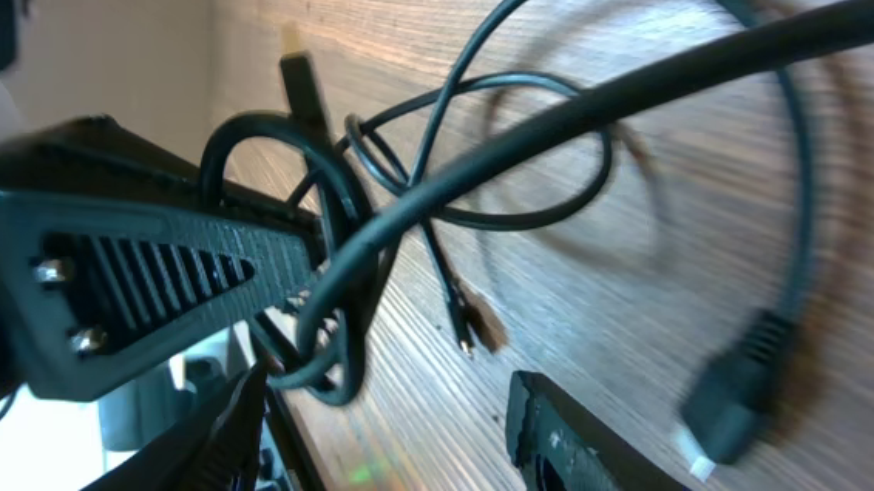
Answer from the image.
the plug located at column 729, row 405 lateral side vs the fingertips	right
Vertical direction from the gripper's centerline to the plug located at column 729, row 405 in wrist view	down
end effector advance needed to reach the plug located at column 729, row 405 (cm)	2.8
